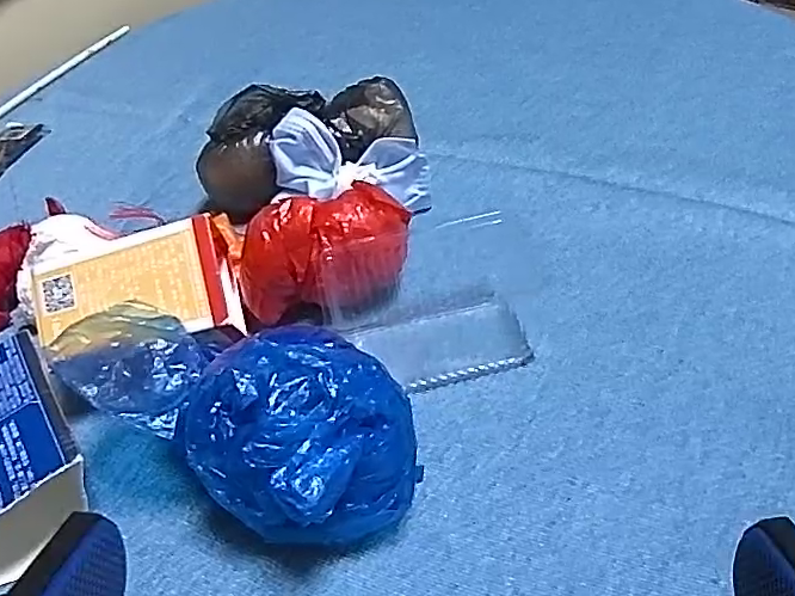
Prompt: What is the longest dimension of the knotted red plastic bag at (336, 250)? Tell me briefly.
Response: Somewhere around 70 mm.

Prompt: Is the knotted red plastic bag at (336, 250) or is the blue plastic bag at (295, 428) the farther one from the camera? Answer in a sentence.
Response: The knotted red plastic bag is farther.

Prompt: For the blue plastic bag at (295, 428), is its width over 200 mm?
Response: no

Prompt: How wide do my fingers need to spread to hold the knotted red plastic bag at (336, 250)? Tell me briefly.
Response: The knotted red plastic bag at (336, 250): about 45 mm.

